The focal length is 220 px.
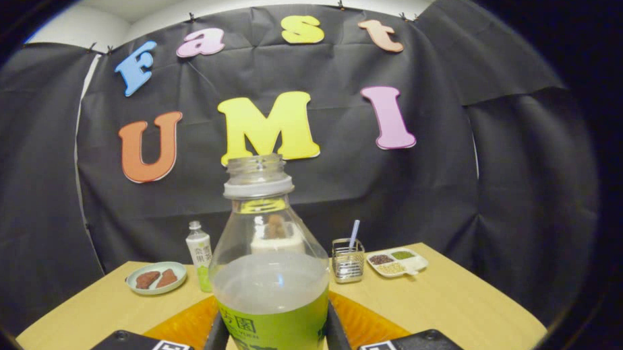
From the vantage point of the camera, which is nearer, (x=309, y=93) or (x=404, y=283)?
(x=404, y=283)

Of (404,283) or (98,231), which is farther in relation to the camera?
(98,231)

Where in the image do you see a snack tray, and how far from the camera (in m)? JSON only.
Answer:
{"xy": [396, 262], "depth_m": 0.534}

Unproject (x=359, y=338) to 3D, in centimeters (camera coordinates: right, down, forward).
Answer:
(2.7, 8.7, 7.3)

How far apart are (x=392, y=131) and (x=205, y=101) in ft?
2.35

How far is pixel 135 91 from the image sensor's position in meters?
0.66

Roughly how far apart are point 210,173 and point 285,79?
50.1 cm

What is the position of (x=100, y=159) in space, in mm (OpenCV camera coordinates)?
(-893, -129, 599)

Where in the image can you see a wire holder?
(348, 260)

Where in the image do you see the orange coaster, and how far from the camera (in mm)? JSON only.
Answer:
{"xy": [375, 326], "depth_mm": 83}

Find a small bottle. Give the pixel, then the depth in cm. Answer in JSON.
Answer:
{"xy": [198, 251], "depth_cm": 42.9}

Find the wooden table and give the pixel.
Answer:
[468,308]

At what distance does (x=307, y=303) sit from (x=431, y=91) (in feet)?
3.51

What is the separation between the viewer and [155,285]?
0.41m

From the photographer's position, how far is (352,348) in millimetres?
65

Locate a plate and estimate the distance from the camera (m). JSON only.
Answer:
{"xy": [157, 278], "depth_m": 0.449}

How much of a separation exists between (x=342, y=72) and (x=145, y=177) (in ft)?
3.00

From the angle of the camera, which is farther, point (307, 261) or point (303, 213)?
point (303, 213)

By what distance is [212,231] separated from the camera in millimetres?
671

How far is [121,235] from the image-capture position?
1.971ft

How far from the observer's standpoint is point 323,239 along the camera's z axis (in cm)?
72.8

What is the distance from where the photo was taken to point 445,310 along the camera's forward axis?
29.7 centimetres

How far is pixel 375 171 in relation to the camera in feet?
2.50
